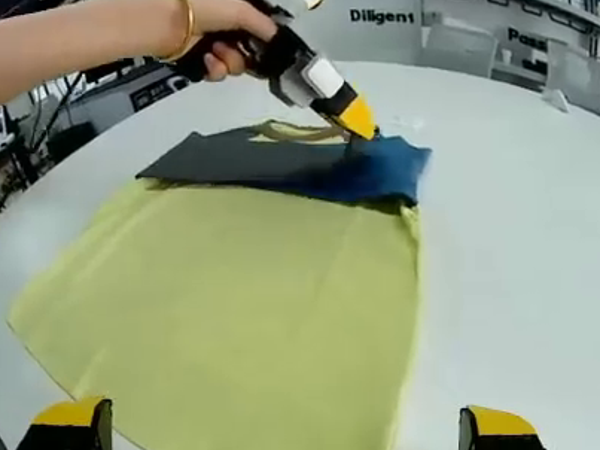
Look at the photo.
[INFO] how much farther the point at (218, 221) is than the point at (274, 315): 9.0 cm
[INFO] how much farther the point at (361, 251) is than the garment at (244, 324): 4.3 cm
[INFO] how much farther the point at (350, 30) is than the point at (97, 313): 201.4 cm
